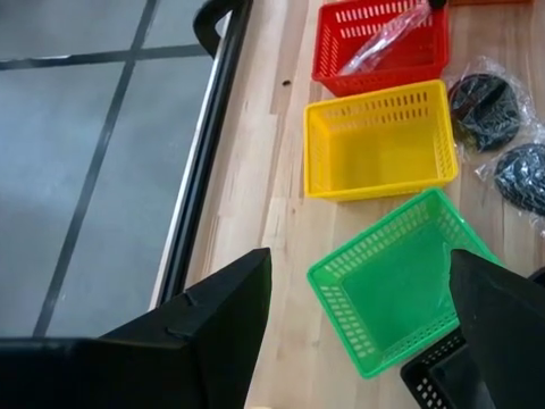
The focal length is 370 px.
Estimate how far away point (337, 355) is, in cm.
37.8
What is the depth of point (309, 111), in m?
0.412
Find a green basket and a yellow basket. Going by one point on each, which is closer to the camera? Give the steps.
Green basket: at (379, 280), depth ≈ 38.8 cm
Yellow basket: at (379, 153), depth ≈ 43.1 cm
Compare the depths: 38.8 < 43.1
Closer: green basket
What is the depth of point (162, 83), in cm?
180.2
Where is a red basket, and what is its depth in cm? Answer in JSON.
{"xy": [352, 18], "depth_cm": 46.3}
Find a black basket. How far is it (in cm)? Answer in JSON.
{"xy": [433, 382], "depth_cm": 34.1}
